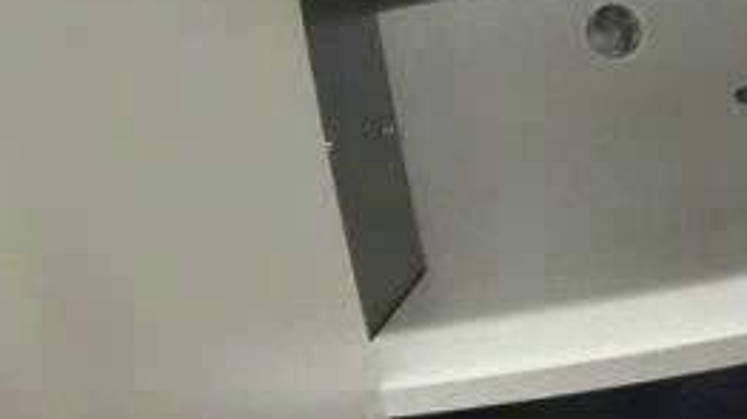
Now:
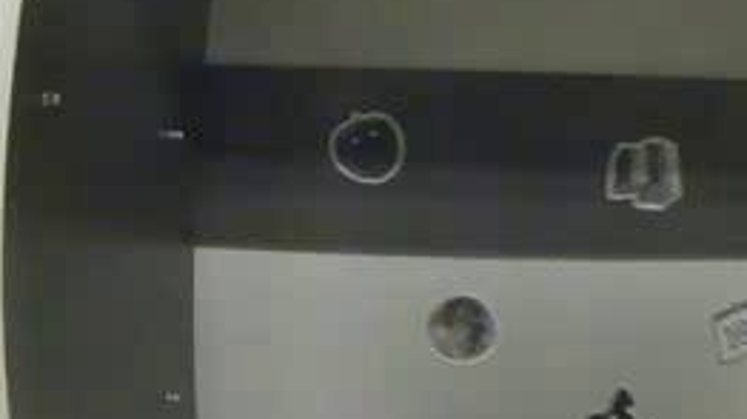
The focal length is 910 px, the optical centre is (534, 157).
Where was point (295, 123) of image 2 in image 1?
out of view
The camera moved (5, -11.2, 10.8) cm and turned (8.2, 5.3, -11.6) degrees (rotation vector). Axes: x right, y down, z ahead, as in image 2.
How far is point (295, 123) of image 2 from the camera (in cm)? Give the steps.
In image 1: out of view, so can't triangulate
Estimated depth ≈ 52.1 cm
